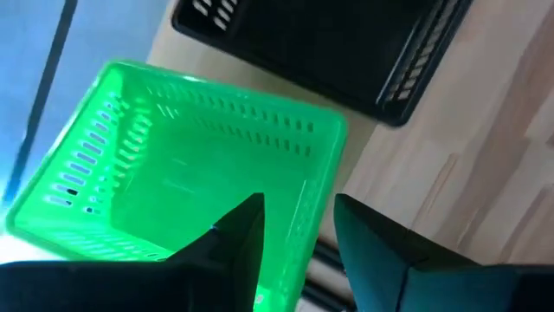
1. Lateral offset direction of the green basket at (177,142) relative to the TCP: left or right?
left
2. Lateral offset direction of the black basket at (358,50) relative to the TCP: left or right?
right
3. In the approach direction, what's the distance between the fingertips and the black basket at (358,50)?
12.4 cm
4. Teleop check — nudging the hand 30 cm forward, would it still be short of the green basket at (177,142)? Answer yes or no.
no
